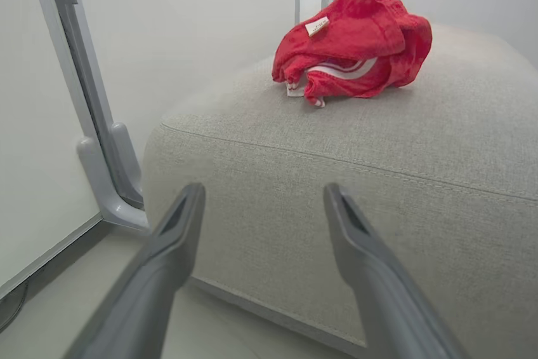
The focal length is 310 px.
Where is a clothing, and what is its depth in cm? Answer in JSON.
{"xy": [362, 40], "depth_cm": 32.2}
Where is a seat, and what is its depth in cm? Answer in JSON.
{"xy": [438, 161], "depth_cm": 27.3}
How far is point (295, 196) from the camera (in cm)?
31.2
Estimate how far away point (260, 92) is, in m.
0.406
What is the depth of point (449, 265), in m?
0.261
